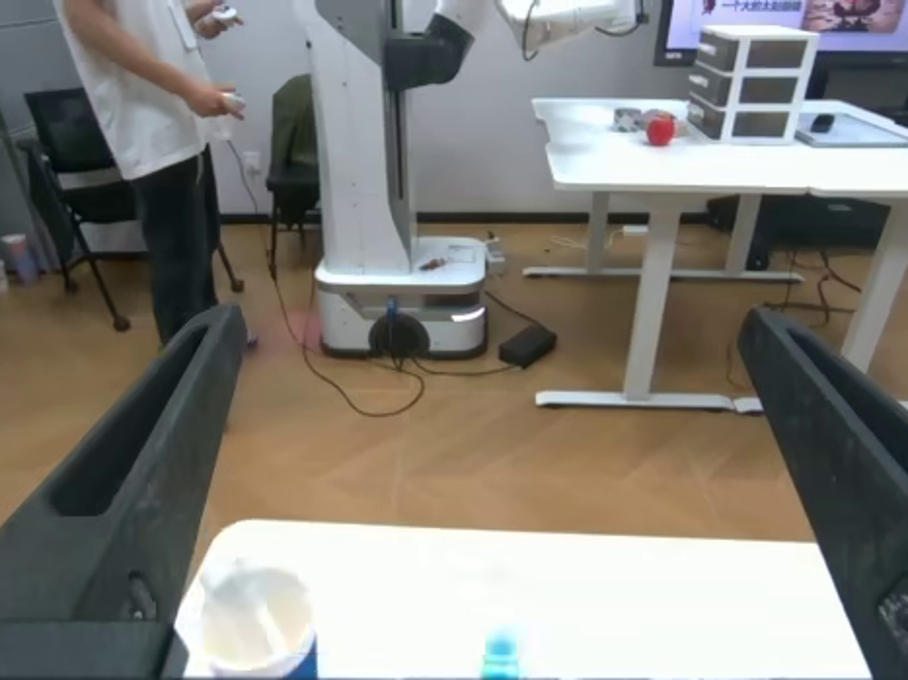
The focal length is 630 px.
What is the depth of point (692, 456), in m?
1.709
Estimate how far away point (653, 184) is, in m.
1.465
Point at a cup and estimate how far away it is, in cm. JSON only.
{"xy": [256, 601], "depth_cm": 41.6}
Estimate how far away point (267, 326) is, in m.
2.389
